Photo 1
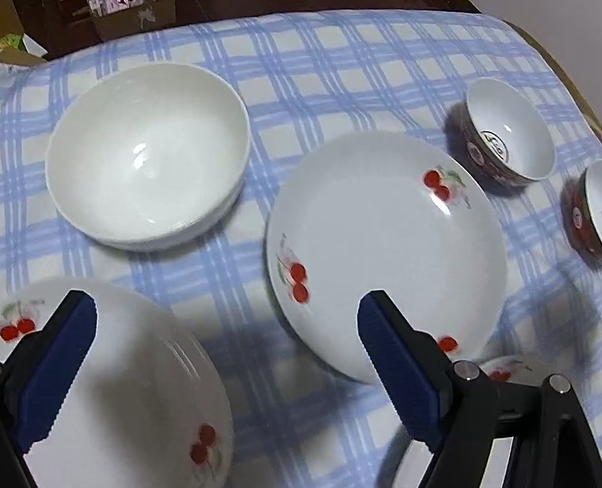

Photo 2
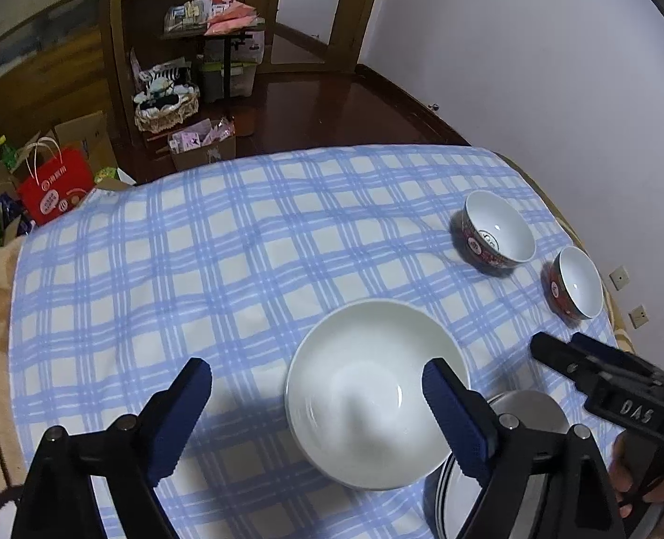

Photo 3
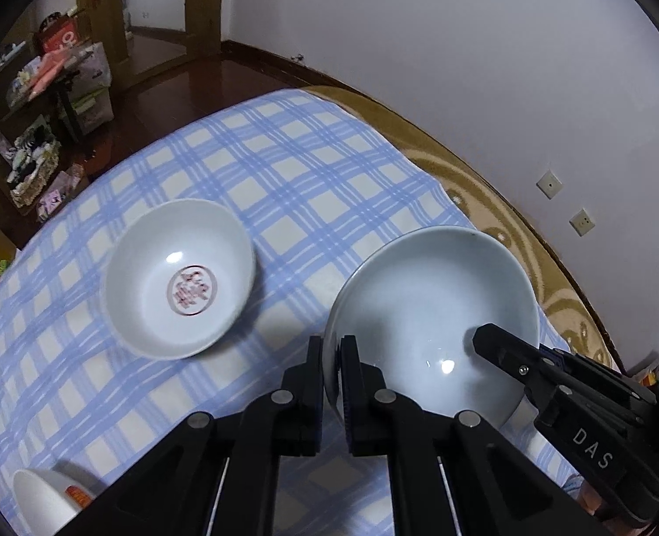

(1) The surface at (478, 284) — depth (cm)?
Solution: 13.1
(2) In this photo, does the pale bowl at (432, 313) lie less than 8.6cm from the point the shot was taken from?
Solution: No.
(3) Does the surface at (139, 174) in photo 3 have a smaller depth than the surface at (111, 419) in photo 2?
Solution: No.
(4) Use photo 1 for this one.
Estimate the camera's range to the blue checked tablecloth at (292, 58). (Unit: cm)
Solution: 31.8
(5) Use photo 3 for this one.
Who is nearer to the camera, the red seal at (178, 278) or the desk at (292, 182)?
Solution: red seal
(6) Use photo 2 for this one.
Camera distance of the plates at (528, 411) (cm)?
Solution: 22.4
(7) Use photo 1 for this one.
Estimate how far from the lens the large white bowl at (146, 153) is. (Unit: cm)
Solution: 25.4
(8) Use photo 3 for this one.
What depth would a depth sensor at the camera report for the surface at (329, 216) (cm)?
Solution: 24.0
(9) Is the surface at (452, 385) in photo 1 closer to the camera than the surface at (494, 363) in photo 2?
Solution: Yes.
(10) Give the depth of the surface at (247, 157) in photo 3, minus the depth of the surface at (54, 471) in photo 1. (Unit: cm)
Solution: 8.5
